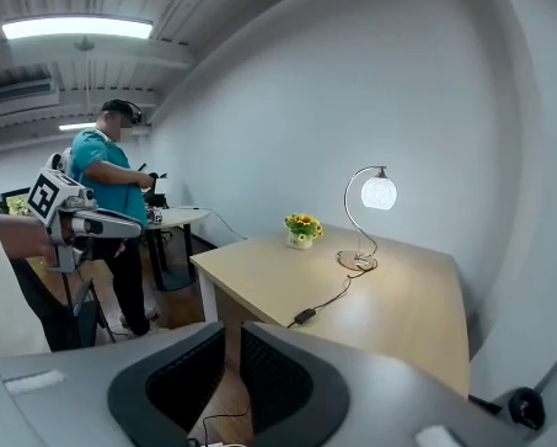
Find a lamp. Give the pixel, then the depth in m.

x=376, y=189, 0.7 metres

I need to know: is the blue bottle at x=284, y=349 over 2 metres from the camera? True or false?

No blue bottle in view, so I can't say.

